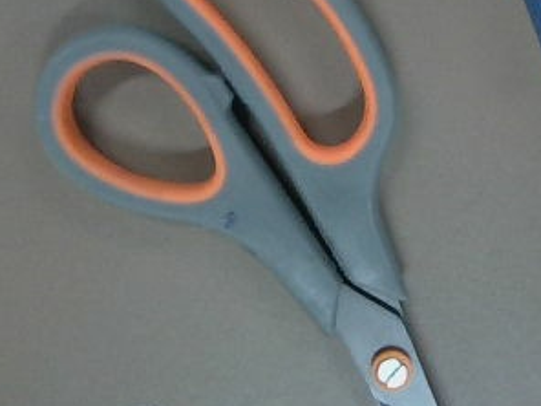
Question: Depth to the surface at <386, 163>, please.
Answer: about 20.8 cm

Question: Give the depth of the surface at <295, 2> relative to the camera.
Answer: about 19.9 cm

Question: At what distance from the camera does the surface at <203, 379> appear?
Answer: about 22.6 cm

